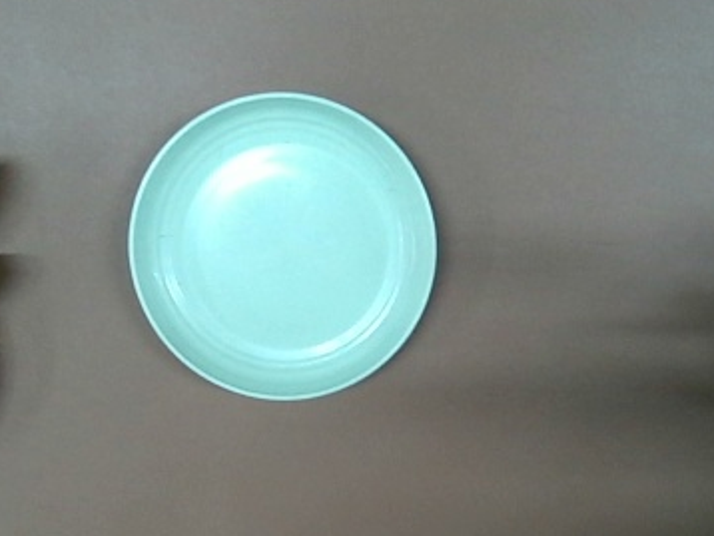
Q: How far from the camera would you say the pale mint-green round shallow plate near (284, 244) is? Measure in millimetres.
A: 520
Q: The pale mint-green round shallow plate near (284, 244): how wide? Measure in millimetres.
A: 198
